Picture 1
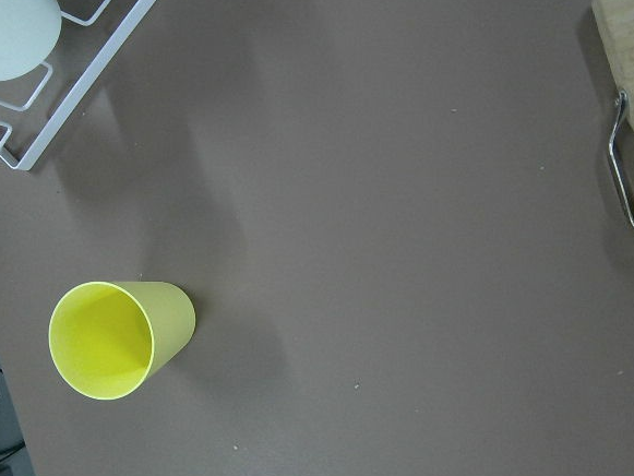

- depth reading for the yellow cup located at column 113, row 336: 38 cm
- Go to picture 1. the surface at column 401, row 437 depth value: 36 cm
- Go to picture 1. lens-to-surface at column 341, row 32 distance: 36 cm
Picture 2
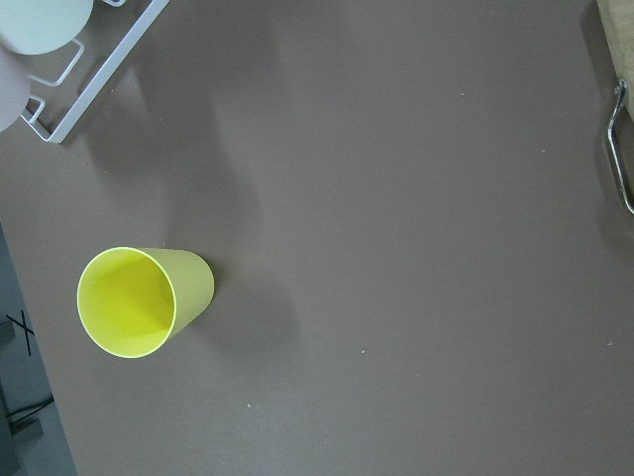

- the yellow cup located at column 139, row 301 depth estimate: 37 cm
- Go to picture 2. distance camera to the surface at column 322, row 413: 37 cm
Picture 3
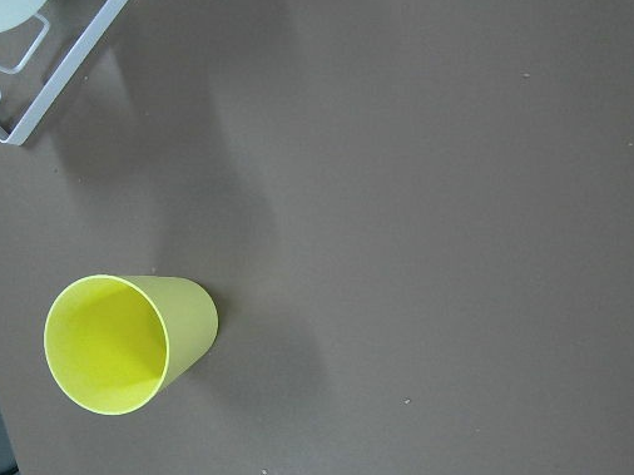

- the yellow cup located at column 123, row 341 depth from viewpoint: 38 cm
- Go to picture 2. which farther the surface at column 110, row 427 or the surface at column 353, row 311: the surface at column 110, row 427
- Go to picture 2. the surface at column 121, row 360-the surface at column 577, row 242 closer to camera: the surface at column 577, row 242
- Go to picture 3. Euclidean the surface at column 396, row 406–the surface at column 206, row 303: 14 cm
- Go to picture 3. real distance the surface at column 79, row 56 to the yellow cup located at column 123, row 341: 19 cm
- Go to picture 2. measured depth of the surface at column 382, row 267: 36 cm
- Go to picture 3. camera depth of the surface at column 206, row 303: 38 cm
